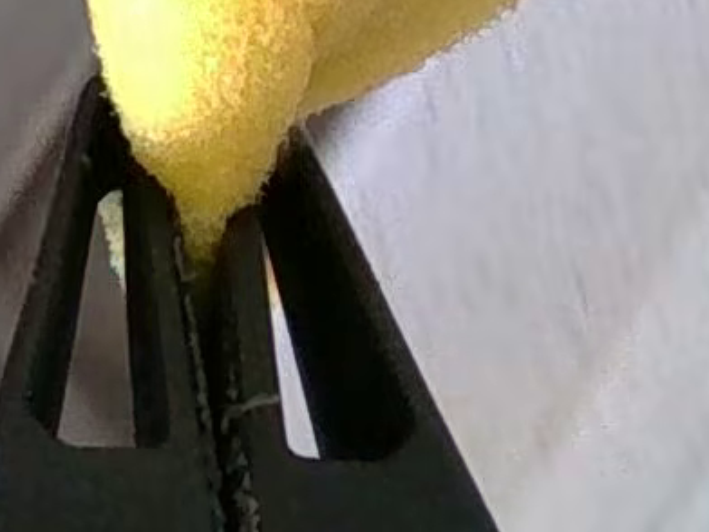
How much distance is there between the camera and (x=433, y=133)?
12.80 inches

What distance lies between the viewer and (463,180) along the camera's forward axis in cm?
33.3

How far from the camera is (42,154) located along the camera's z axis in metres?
0.479

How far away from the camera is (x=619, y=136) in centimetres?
35.2

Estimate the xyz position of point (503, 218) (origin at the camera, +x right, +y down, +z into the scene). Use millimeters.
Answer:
(39, -14, 342)

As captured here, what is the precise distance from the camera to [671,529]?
34.4cm

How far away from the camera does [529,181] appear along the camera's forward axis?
0.343 m

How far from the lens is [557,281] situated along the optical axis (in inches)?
14.07

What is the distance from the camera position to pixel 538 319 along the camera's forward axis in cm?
35.8

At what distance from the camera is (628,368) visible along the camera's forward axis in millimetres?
371
